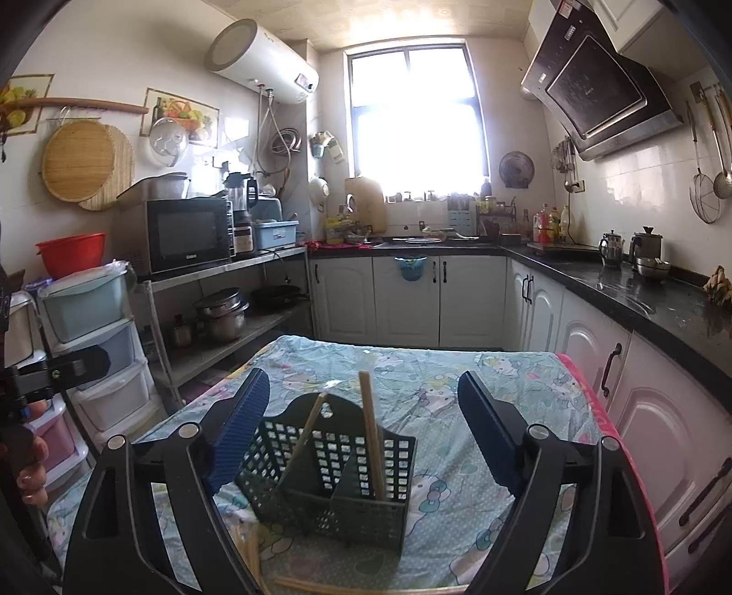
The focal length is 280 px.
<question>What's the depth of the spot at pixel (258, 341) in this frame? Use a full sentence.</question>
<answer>The depth of the spot at pixel (258, 341) is 143.7 cm.</answer>
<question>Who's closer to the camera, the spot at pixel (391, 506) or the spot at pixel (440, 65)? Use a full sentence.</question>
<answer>In the depth comparison of the spot at pixel (391, 506) and the spot at pixel (440, 65), the closer one is the spot at pixel (391, 506).</answer>
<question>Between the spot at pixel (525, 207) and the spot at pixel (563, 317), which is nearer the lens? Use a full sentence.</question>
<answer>Between the spot at pixel (563, 317) and the spot at pixel (525, 207), the lens is nearest to the spot at pixel (563, 317).</answer>
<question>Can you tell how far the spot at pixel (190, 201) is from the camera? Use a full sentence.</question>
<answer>Along the camera's viewing axis, the spot at pixel (190, 201) is 86.2 cm out.</answer>
